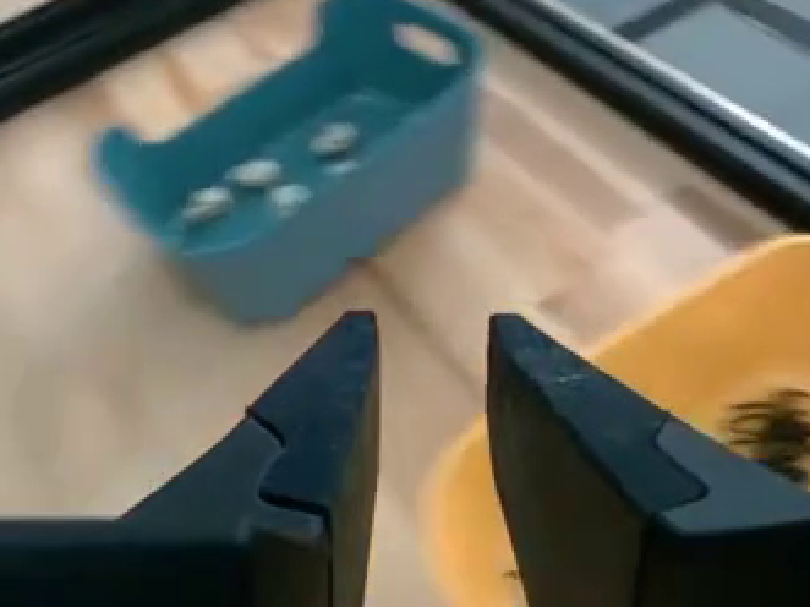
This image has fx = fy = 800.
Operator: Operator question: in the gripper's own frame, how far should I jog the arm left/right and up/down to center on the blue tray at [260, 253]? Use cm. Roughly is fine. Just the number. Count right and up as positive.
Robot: -5, -5
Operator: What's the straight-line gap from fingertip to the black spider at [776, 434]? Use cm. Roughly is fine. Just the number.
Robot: 19
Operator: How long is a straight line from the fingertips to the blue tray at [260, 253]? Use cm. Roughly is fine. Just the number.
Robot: 18
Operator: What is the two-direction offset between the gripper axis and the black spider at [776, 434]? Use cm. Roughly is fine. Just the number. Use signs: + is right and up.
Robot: 12, -9
